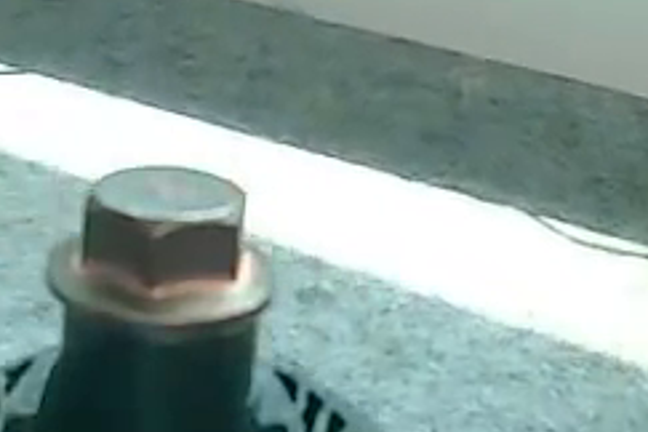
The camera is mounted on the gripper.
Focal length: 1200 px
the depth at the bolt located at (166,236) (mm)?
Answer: About 105 mm.
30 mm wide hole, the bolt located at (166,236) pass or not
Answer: Yes.
